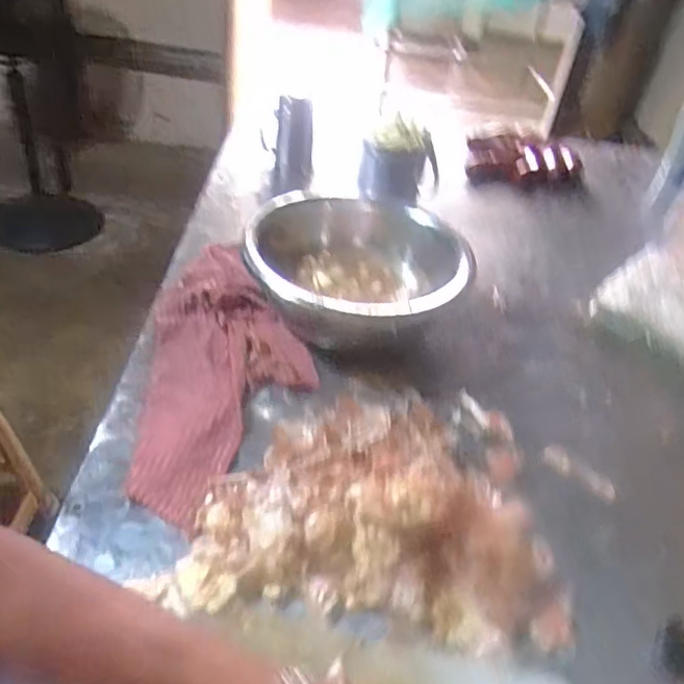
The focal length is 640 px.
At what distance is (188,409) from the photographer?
2.301 ft

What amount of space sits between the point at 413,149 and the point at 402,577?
2.344ft

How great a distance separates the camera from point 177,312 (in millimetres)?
828

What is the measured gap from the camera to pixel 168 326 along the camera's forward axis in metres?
0.810

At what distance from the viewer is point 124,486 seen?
622 mm

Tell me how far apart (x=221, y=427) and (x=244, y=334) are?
0.156m

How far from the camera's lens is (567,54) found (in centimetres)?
229.3

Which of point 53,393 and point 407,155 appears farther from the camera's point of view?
point 53,393

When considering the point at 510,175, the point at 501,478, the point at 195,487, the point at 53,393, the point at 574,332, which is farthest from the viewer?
the point at 53,393

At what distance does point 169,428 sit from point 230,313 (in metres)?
0.189

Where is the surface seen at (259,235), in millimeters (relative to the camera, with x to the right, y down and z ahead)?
(-116, -150, 913)

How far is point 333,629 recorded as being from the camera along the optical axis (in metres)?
0.541

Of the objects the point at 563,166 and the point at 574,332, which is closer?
the point at 574,332

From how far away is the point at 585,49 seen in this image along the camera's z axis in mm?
2268

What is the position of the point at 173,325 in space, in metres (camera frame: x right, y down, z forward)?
(-0.211, -0.021, 0.808)

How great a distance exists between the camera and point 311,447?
639 millimetres

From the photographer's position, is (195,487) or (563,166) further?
(563,166)

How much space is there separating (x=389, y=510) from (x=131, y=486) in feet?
0.823

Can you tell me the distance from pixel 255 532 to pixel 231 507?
0.141 ft

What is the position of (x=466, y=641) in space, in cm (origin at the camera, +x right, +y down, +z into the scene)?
(10.4, 24.9, 53.3)

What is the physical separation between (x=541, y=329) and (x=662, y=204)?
66.7 centimetres

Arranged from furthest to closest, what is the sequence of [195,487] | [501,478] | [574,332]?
[574,332] > [501,478] > [195,487]

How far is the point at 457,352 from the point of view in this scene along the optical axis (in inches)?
32.69
